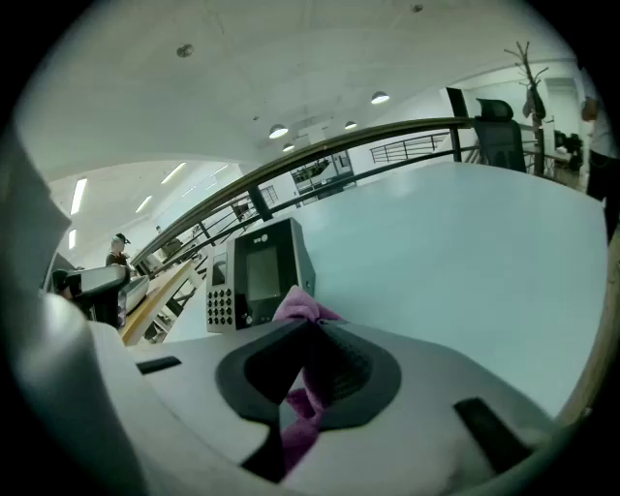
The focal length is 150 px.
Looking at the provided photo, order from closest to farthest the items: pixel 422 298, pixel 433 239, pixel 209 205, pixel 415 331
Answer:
pixel 415 331 → pixel 422 298 → pixel 433 239 → pixel 209 205

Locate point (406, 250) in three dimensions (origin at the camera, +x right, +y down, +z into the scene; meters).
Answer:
(0.139, 0.008, 0.191)

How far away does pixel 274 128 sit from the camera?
291.6 centimetres

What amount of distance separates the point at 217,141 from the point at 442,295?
411.4 centimetres

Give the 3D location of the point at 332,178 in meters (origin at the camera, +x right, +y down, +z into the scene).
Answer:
(1.057, -3.162, 6.626)

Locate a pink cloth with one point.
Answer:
[301,307]

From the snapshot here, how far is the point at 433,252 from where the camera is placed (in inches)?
6.48

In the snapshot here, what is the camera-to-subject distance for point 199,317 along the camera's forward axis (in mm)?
237

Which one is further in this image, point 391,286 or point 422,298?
point 391,286

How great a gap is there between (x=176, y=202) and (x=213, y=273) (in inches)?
230.65

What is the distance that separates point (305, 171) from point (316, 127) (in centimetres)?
219.8

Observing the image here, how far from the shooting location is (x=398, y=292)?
5.56 inches

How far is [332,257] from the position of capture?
249mm

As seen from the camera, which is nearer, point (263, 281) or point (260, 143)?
point (263, 281)

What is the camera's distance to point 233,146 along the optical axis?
129.14 inches

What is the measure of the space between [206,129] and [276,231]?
3765 millimetres

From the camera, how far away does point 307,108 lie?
3526 mm

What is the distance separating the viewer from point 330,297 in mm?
174
